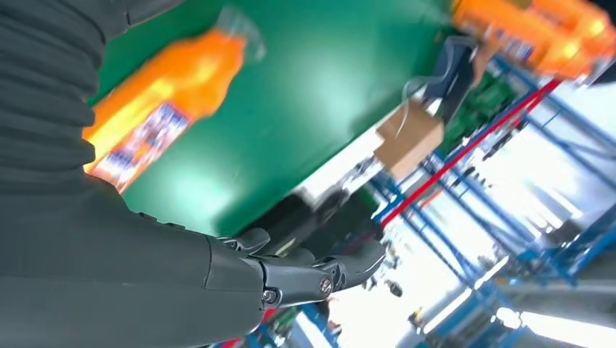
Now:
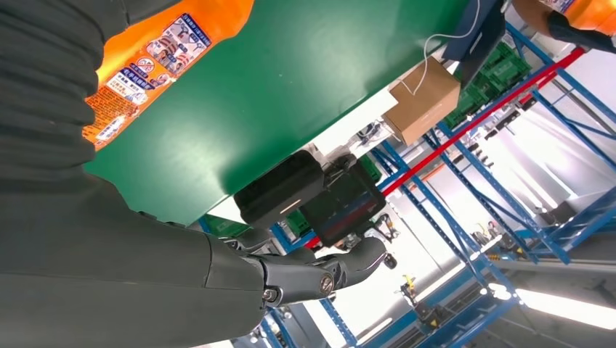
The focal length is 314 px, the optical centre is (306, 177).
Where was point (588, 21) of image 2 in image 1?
[549, 66]
